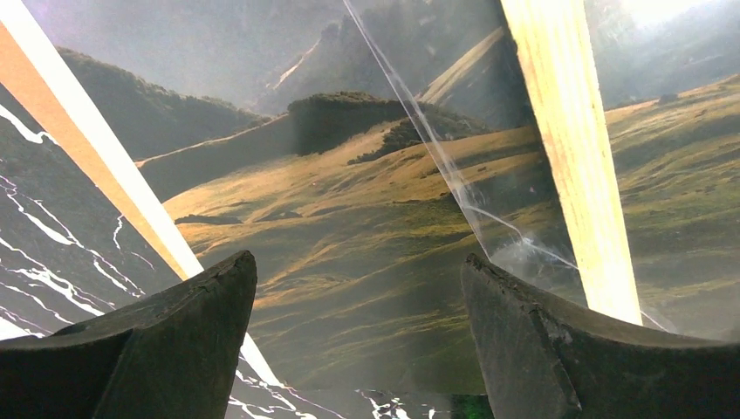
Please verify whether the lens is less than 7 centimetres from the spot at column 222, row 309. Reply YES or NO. NO
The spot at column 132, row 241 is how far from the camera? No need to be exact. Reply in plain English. I'd estimate 21 centimetres.
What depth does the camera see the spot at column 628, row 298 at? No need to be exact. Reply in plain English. It's about 17 centimetres away.
